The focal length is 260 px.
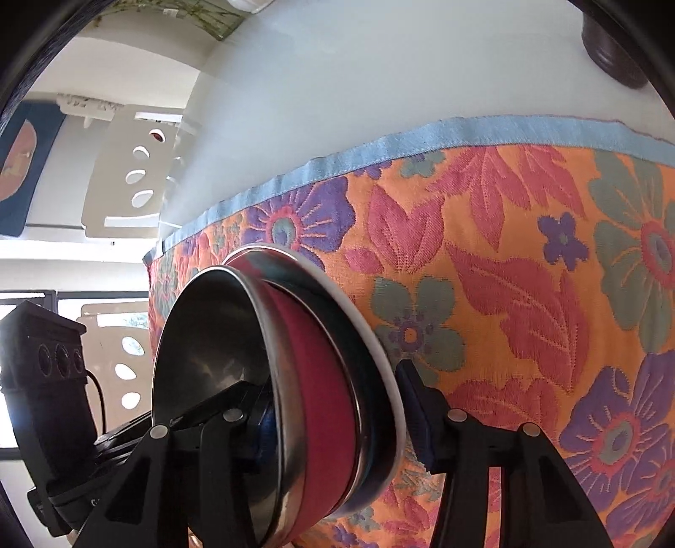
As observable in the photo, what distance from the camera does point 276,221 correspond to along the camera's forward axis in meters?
0.206

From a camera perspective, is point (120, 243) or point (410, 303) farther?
point (120, 243)

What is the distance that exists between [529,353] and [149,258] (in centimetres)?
54.8

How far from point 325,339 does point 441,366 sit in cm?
7.9

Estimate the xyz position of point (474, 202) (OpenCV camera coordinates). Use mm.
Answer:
(76, -54, 125)

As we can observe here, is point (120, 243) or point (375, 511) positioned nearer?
point (375, 511)

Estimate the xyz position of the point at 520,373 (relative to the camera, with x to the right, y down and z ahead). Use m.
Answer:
(0.097, 0.040, 0.111)

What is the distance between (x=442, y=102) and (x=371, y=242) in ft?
0.397

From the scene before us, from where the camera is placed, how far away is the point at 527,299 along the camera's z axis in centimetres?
11.0

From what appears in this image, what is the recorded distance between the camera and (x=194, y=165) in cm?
30.4

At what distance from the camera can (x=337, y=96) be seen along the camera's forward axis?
0.175 metres

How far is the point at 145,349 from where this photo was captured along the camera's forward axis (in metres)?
0.455

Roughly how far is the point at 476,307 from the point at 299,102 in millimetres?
233

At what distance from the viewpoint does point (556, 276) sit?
10.1 centimetres

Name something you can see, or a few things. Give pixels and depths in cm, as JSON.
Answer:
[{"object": "white plate", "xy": [391, 393], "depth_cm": 8.7}, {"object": "pink bowl", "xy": [321, 380], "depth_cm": 8.3}]

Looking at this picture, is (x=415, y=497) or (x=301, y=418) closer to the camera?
(x=301, y=418)

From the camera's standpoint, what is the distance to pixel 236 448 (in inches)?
2.63

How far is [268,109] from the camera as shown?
0.702 feet
